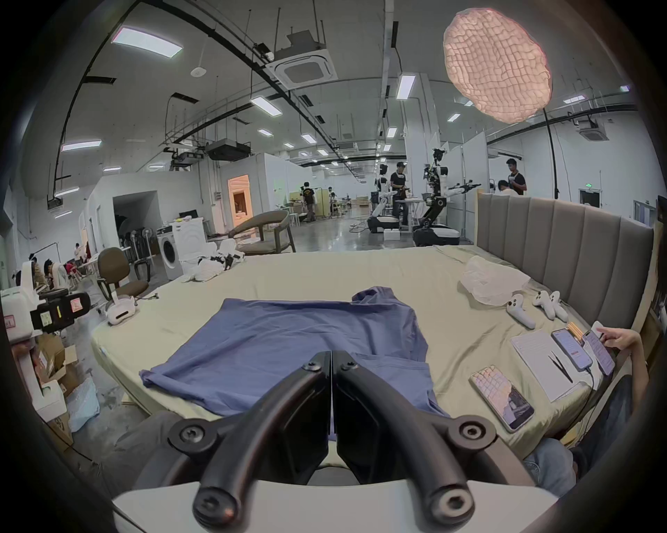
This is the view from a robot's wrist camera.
Can you tell how far the spot at pixel 210,151 is from the camera, in centimetres? No need to be exact. Write numbers in words.
five hundred forty centimetres

For this image, determine the depth of the spot at pixel 210,180. Measure in centimetres. No need to be exact. Write numbers in words.
six hundred forty centimetres

Nearer to camera: the spot at pixel 231,219, or the spot at pixel 499,268?
the spot at pixel 499,268

